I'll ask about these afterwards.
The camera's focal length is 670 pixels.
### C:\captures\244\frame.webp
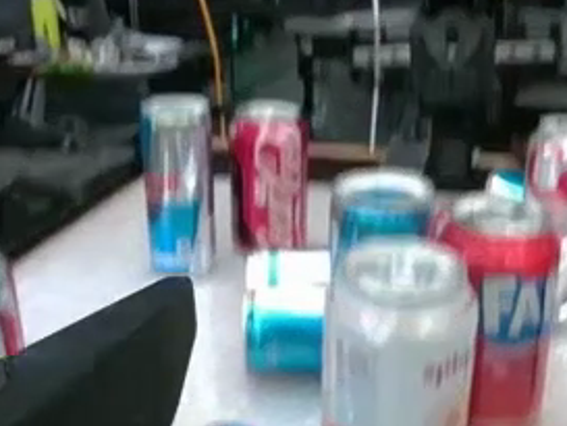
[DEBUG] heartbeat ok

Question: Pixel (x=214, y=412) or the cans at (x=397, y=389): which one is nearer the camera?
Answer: That would be the cans at (x=397, y=389).

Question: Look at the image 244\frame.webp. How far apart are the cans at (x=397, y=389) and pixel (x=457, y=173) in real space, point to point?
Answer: That's roughly 51.2cm.

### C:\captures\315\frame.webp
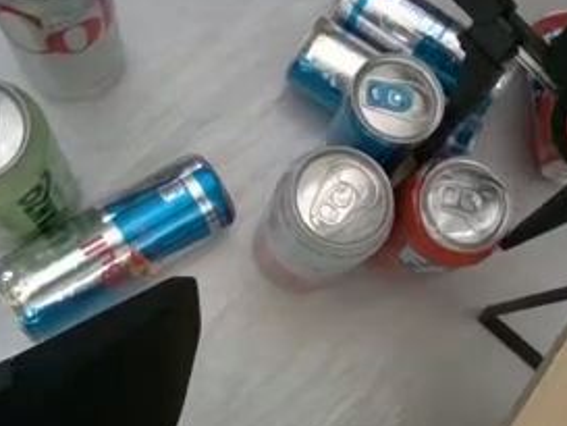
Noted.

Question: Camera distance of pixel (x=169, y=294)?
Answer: Depth: 10.1cm.

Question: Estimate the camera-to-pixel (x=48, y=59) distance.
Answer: Around 40.4cm.

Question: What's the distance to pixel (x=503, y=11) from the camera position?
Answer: It's roughly 32.8cm from the lens.

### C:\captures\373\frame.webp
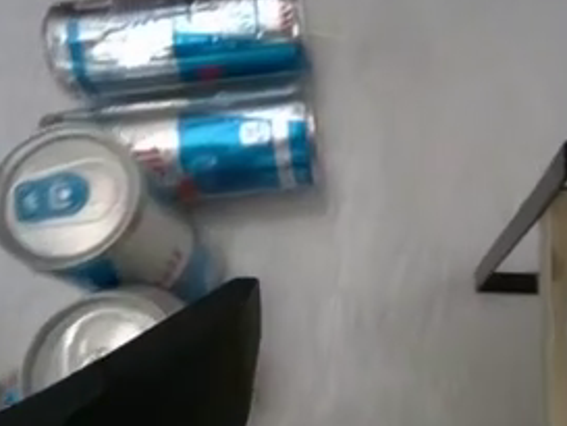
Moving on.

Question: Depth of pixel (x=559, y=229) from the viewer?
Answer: About 19.8cm from the camera.

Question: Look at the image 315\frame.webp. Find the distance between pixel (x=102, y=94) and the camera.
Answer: Roughly 47.1cm.

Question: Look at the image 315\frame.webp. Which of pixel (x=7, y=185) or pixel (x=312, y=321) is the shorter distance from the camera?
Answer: It looks like pixel (x=7, y=185) is nearer.

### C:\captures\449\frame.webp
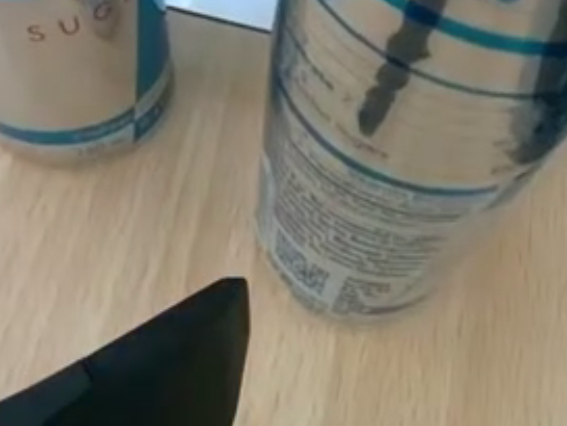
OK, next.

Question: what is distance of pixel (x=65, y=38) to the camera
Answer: The camera is 13.7cm from pixel (x=65, y=38).

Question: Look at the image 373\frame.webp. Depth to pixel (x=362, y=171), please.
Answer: 37.0cm, roughly.

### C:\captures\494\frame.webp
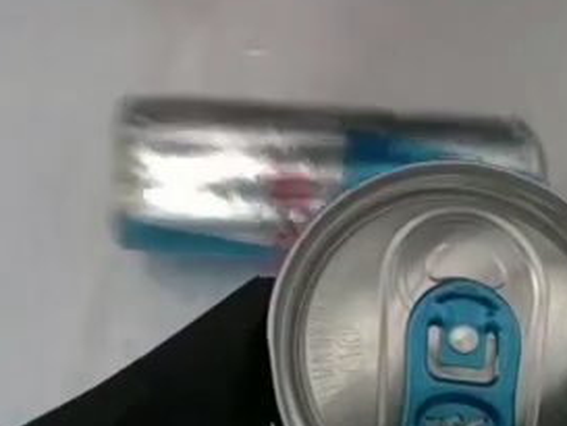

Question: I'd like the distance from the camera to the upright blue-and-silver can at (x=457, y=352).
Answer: About 8.6cm.

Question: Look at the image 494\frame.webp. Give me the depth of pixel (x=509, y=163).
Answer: Approximately 20.0cm.

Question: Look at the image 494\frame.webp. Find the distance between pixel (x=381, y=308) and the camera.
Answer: I'd estimate 8.9cm.

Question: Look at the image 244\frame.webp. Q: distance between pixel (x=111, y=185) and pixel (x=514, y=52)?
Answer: 44.4cm

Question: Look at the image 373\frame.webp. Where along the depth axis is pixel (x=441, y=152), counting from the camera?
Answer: The depth is 36.7cm.

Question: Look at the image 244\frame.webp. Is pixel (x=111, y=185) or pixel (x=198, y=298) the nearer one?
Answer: Looks like pixel (x=198, y=298).

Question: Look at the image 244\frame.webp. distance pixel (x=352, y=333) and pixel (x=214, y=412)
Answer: approx 17.2cm

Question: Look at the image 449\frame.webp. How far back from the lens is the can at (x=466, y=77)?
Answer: 7.9cm from the camera.

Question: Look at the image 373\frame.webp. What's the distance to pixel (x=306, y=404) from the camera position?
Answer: Approximately 34.0cm.

